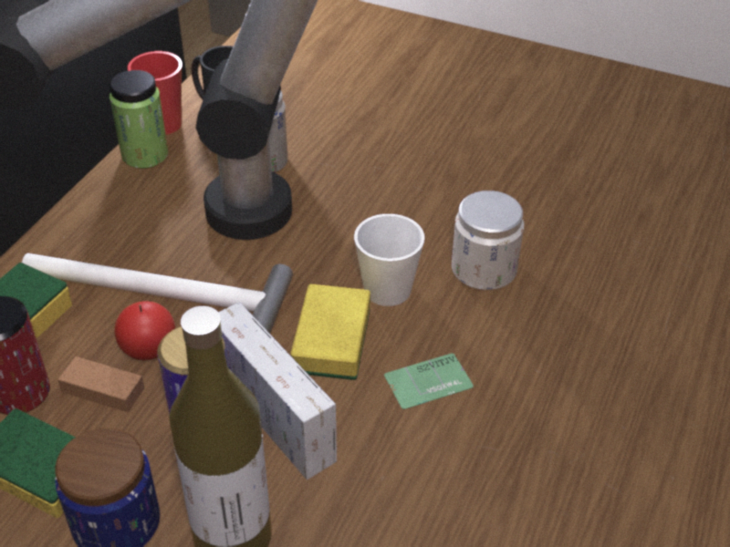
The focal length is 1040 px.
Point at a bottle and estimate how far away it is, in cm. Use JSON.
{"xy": [219, 443], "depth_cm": 84.8}
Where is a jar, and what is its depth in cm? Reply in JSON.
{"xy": [138, 118], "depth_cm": 135.3}
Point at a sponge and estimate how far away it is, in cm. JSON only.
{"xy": [31, 459], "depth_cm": 102.9}
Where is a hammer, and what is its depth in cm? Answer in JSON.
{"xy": [174, 286], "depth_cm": 121.8}
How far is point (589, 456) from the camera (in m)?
1.075
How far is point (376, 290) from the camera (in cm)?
121.1
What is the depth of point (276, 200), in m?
1.316
